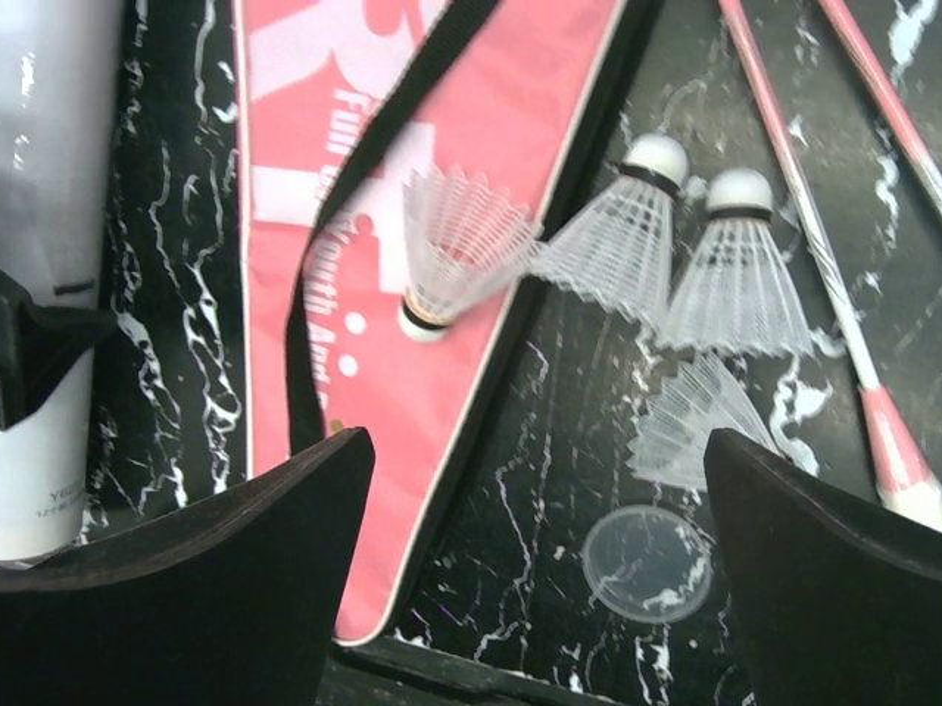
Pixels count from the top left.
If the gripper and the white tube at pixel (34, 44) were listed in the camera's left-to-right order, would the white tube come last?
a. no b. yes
a
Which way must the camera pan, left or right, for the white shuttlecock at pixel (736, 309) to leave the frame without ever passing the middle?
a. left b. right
a
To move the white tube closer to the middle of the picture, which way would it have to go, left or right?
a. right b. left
a
